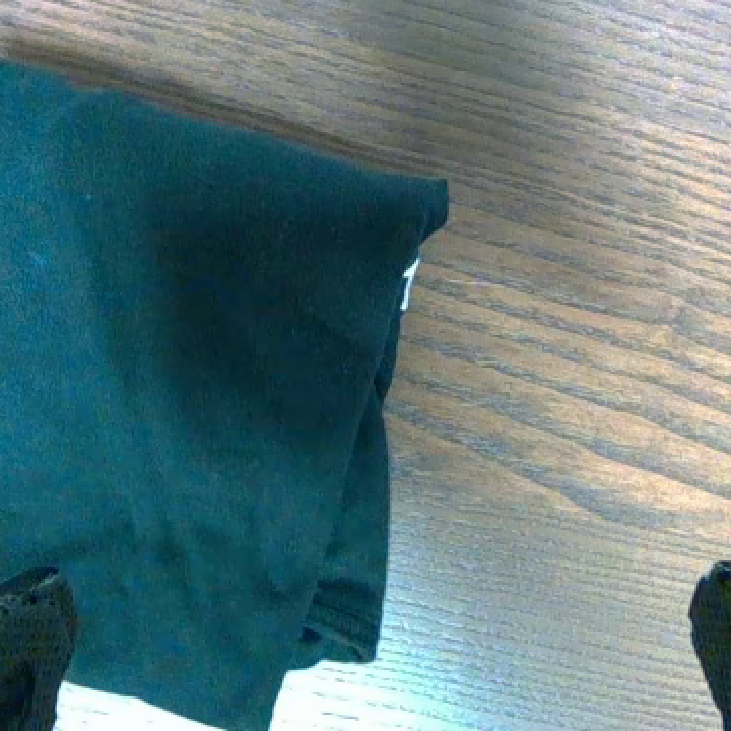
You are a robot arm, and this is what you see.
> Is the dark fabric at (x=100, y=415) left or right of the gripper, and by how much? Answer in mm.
78 left
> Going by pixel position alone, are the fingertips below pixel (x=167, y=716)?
no
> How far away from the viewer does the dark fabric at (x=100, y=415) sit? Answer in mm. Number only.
180
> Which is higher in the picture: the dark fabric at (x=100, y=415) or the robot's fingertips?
the dark fabric at (x=100, y=415)
